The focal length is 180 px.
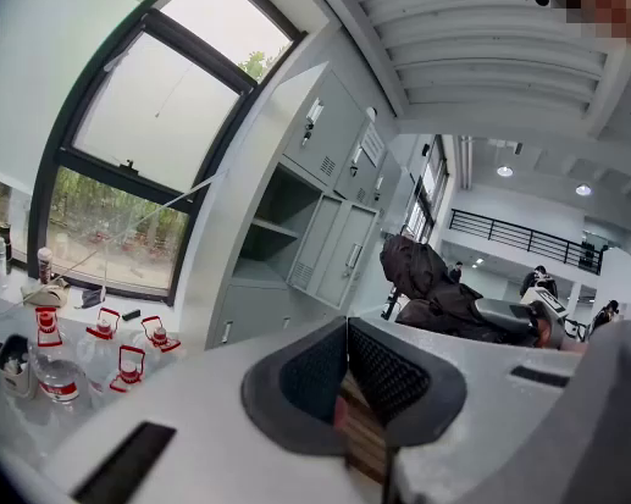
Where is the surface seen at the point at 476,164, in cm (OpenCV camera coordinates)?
(510.6, -273.1, 412.3)

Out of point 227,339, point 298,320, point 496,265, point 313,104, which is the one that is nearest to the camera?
point 313,104

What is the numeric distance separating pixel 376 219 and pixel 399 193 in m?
0.821

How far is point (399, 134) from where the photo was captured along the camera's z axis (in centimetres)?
174.3

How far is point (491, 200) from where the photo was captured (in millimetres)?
4435

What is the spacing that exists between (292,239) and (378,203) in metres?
0.590

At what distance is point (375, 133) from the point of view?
801mm

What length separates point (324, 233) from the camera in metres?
0.736

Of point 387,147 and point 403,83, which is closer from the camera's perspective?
point 387,147

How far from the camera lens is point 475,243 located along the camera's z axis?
4.815 meters

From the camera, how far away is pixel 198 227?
1.011 meters

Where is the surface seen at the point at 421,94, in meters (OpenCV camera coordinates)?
(1.050, -1.609, 1.283)

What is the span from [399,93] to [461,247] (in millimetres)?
5895

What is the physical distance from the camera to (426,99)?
130.8cm

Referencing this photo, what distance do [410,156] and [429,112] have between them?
76.0 centimetres

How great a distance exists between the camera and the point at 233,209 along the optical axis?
25.21 inches

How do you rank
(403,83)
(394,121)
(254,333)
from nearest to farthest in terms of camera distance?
(254,333) → (403,83) → (394,121)

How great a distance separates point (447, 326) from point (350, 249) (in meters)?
0.522

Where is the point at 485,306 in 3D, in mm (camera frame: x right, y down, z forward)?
(203, 75, 168)

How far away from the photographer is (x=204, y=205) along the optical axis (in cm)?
101.4

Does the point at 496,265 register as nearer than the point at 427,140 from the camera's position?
No

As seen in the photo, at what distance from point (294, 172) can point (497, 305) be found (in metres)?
0.656
